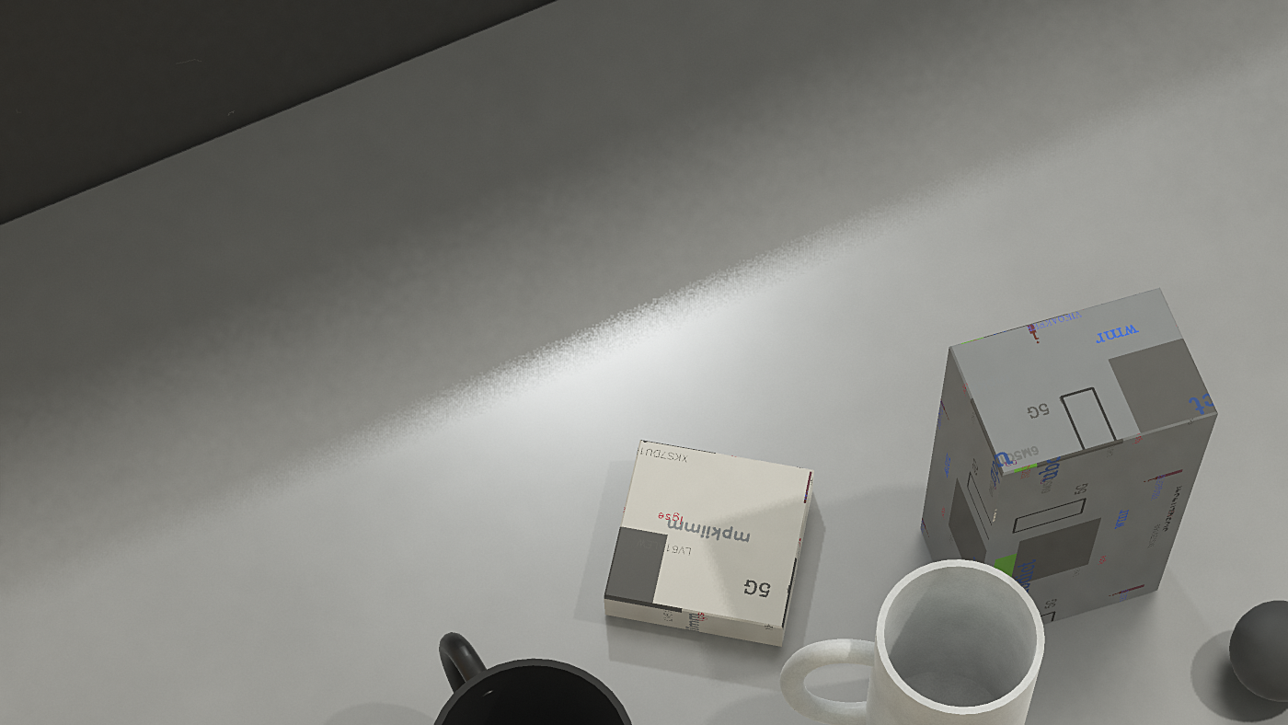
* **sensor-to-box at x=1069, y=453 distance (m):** 1.091
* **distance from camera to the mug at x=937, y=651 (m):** 1.205
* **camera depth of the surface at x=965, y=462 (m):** 1.141
